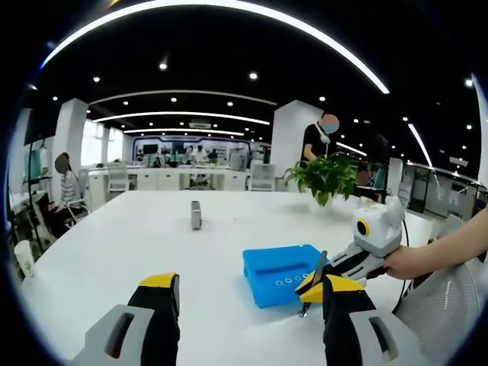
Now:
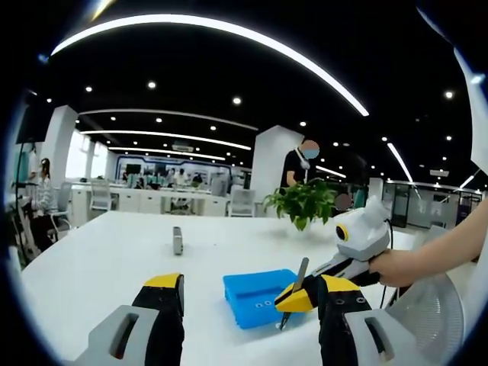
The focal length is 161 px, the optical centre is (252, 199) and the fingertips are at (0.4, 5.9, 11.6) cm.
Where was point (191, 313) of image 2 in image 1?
[208, 290]
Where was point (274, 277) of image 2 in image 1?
[296, 253]
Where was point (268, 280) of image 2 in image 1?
[288, 255]
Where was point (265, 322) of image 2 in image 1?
[285, 301]
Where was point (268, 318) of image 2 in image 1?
[288, 297]
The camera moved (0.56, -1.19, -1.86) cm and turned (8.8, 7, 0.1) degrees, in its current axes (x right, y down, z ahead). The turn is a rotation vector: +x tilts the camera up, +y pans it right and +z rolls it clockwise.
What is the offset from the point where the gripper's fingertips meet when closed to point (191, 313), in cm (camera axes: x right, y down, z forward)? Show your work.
Same point in image 1: (208, 290)
Lens distortion: too large to triangulate
Depth by eye ≈ 23.1 cm
Right of the camera ≈ -11.5 cm
Down from the camera ≈ 21.3 cm
Offset = (right, down, depth) − fingertips = (-11.5, 21.3, 23.1) − (0.4, 5.9, 11.6) = (-11.9, 15.4, 11.5) cm
Would closing now pinch that exact spot? no
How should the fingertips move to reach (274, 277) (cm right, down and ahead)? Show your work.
Same point in image 1: (296, 253)
Lens distortion: small
Corrected for the turn = (296, 253) rotated by (-8.8, -7, -0.1) degrees = (278, 280)
Shift in x = 278 − 274 = 4 px, too small to triangulate
Depth by eye ≈ 34.7 cm
Right of the camera ≈ 5.2 cm
Down from the camera ≈ 18.6 cm
Offset = (right, down, depth) − fingertips = (5.2, 18.6, 34.7) − (0.4, 5.9, 11.6) = (4.8, 12.7, 23.1) cm
Would closing now pinch that exact spot? no
